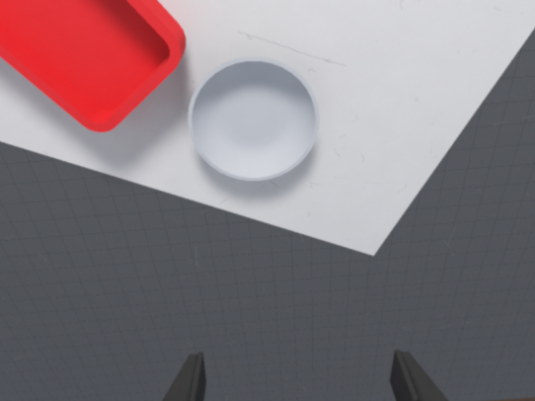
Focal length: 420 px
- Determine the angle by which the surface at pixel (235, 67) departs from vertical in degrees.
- 42 deg
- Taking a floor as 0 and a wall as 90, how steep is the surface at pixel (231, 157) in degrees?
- 40 deg
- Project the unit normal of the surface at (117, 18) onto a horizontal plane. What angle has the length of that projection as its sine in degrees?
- 0 deg
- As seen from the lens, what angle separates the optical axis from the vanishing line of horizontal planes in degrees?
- 57 deg
